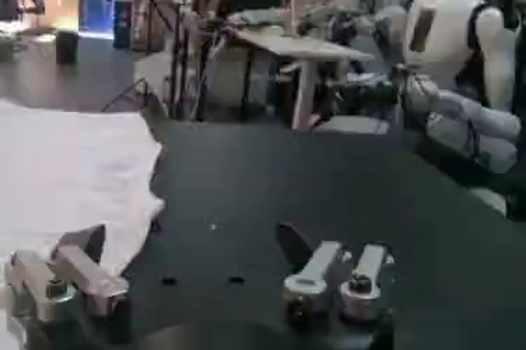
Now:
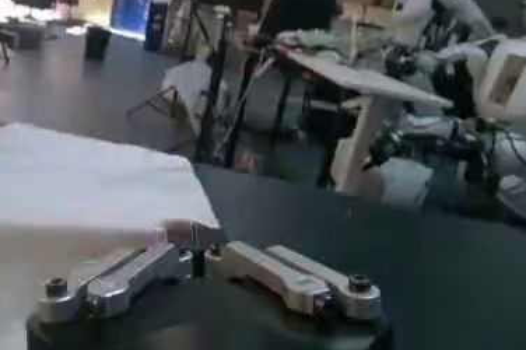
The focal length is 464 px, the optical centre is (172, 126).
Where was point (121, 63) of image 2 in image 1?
[92, 64]
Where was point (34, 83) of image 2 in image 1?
[10, 92]
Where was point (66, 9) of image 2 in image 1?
[33, 18]
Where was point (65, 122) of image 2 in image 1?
hidden
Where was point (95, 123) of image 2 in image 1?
hidden
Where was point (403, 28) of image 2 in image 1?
out of view
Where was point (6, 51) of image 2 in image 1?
out of view
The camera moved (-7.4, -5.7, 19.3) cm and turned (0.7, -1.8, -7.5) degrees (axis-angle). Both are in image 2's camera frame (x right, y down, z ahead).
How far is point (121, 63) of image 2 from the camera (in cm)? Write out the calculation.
Match in image 1: (92, 64)
Lens distortion: small
Without the rotation = (92, 64) rotated by (-0.7, 1.8, 7.5) degrees = (115, 61)
Disparity in x = 115 - 121 = -6 px, too small to triangulate
Depth by eye ≈ 529.5 cm
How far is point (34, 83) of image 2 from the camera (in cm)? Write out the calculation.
Match in image 1: (10, 92)
Lens distortion: small
Without the rotation = (10, 92) rotated by (-0.7, 1.8, 7.5) degrees = (32, 78)
Disparity in y = 78 - 83 = -5 px, too small to triangulate
Depth by eye ≈ 375.4 cm
